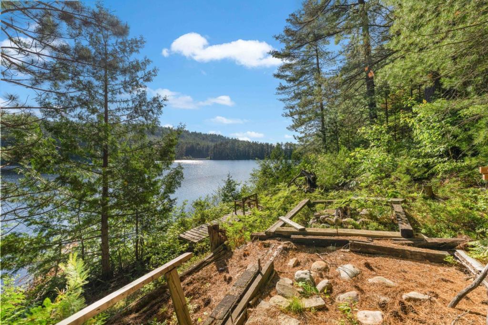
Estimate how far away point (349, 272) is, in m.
2.980
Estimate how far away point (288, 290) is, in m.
2.705
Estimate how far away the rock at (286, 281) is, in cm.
294.8
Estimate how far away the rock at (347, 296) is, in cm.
244.9
